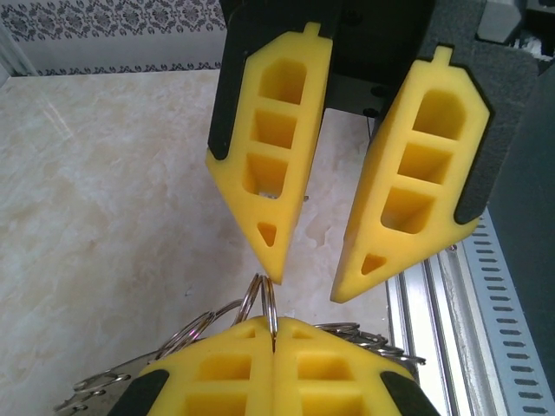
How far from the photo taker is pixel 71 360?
350 millimetres

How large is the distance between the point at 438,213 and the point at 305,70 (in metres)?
0.05

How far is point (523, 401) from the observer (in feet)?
0.96

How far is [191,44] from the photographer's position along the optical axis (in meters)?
0.68

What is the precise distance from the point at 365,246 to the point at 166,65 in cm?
75.4

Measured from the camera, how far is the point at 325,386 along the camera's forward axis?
2.37 inches

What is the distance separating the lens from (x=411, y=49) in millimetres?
89

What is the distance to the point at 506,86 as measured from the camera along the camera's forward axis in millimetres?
75

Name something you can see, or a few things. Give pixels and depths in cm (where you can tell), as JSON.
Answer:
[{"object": "keyring", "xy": [270, 303]}, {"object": "marbled worktop", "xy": [104, 191], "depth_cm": 48.4}]

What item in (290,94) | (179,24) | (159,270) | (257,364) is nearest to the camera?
(257,364)

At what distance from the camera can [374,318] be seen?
34.6cm

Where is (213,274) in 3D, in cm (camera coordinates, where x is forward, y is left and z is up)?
(39.2, 6.6, -7.3)

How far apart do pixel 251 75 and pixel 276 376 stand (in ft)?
0.22

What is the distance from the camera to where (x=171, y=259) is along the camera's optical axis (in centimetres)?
40.9

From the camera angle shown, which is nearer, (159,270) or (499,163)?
(499,163)

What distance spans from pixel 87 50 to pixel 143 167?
15.60 inches

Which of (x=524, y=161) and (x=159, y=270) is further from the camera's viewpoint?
(x=524, y=161)

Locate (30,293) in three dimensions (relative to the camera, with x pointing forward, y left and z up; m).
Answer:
(0.399, 0.285, -0.098)
